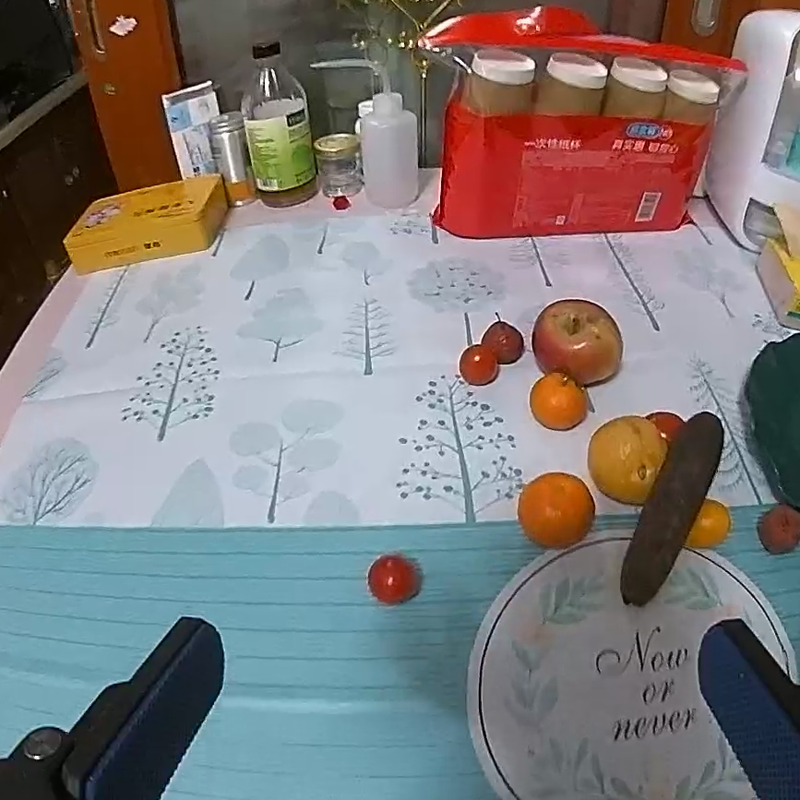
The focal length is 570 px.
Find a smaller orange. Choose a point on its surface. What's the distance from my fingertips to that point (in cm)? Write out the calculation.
Where the fingertips would meet: pixel (453, 611), depth: about 13.1 cm
Smaller orange: pixel (557, 401), depth: about 38.0 cm
Forward = object depth - fingertip depth = 38.0 - 13.1 = 24.9 cm
Right of the fingertips: about 7.1 cm
Down from the fingertips: about -7.7 cm
Total distance = sqrt(forward^2 + right^2 + down^2) = sqrt(24.9^2 + 7.1^2 + (-7.7)^2) = 27.0 cm
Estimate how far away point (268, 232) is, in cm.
56.0
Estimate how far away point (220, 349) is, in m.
0.448
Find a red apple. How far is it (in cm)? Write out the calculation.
Location: (578, 339)
Edge pixels: (534, 326), (621, 354)
Span in pixels = sqrt((621 - 534)^2 + (354 - 326)^2) = 91 px
True span: about 6.5 cm
Distance from the camera = focal length * true span / span in pixels = 570 * 6.5 / 91 = 40.7 cm
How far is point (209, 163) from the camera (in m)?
0.568
